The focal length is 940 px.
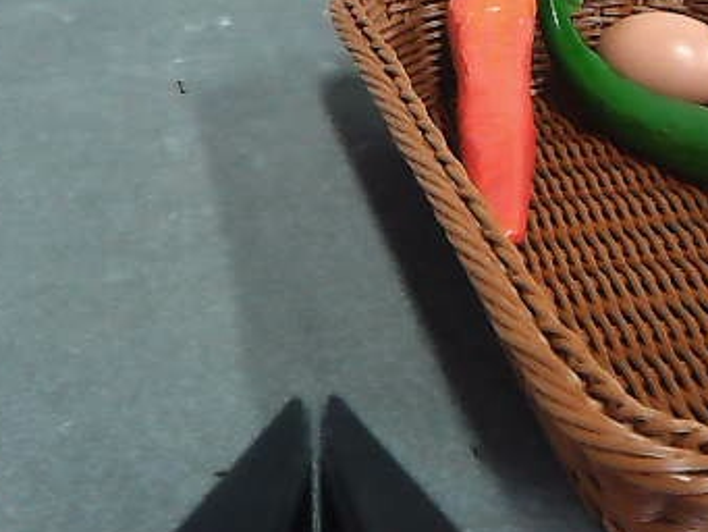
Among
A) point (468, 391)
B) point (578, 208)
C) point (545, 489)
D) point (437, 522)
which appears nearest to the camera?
point (437, 522)

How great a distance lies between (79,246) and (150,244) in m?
0.027

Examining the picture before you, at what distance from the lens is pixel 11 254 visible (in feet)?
1.167

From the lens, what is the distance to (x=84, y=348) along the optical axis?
315mm

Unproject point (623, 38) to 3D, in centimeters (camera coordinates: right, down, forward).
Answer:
(11.9, -10.1, 41.6)

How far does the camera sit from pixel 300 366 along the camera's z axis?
0.311m

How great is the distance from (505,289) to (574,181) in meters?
0.153

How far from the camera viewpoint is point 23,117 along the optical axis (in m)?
0.441

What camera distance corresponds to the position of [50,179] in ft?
1.304

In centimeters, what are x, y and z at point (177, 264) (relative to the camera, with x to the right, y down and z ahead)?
(-6.6, 0.0, 35.3)

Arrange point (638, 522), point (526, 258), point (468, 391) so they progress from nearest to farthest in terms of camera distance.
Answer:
point (638, 522)
point (468, 391)
point (526, 258)

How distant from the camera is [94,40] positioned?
51.5 centimetres

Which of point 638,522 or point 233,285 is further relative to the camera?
point 233,285

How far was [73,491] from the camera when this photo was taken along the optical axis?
269 millimetres

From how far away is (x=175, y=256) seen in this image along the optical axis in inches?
14.08

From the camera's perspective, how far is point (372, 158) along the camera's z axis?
418 mm

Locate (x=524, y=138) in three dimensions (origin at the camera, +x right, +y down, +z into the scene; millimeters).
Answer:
(63, -48, 350)

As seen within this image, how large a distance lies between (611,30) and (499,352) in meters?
0.185

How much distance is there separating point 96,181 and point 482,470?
0.695 ft

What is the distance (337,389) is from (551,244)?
0.100 m

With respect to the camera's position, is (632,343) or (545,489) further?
(632,343)

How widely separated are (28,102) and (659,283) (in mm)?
304

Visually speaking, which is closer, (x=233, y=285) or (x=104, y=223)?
(x=233, y=285)
